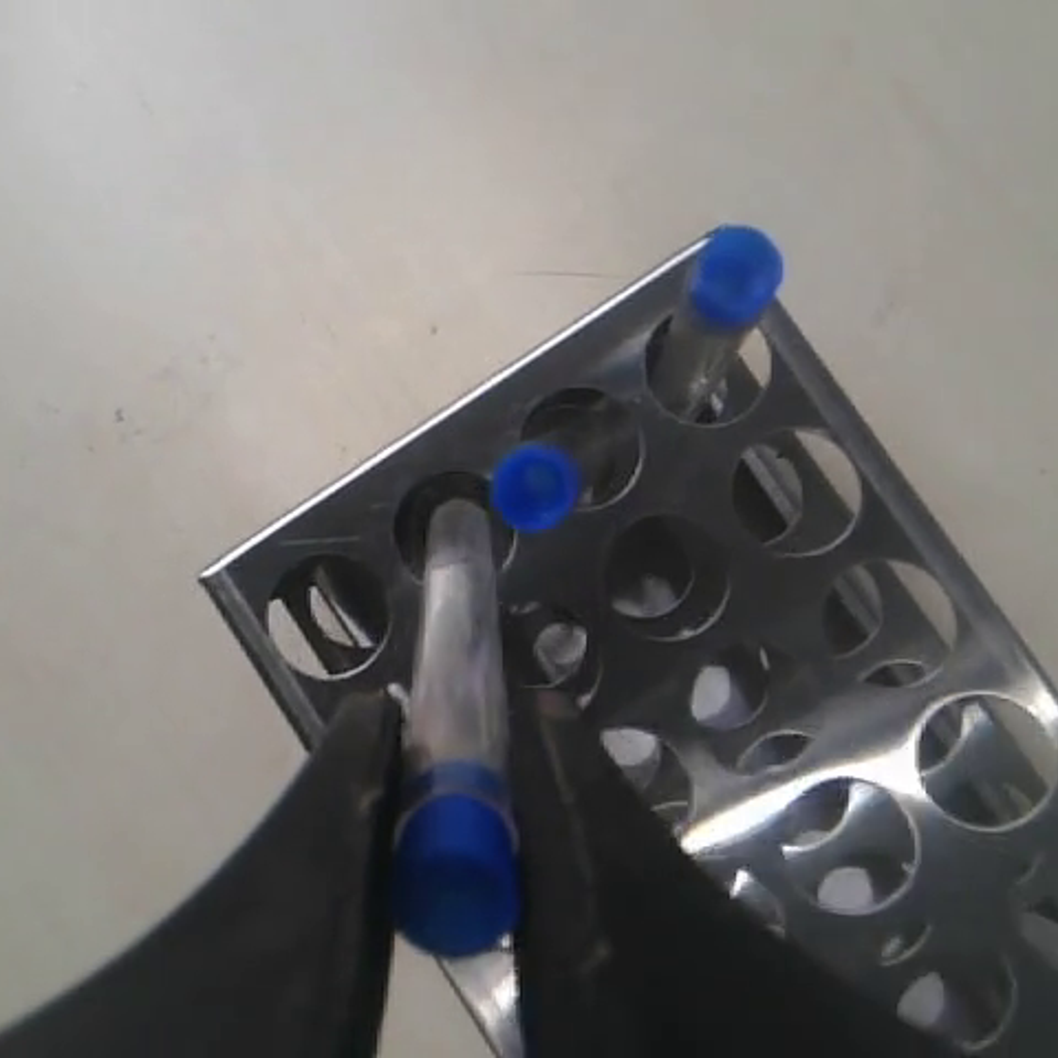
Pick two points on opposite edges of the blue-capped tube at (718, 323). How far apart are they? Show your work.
Physical span ~ 1.1 cm
Edges: (679, 304), (746, 338)
Span in the image = sqrt((746 - 679)**2 + (338 - 304)**2) = 75 px
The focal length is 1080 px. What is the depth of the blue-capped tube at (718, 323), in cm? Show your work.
Distance from the camera = focal length * physical span / span in the image = 1080 * 1.1 / 75 = 15.8 cm
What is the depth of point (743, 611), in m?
0.18
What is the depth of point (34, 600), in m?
0.27
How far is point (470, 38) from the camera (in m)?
0.27
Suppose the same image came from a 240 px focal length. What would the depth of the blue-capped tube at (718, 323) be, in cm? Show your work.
Distance from the camera = focal length * physical span / span in the image = 240 * 1.1 / 75 = 3.5 cm
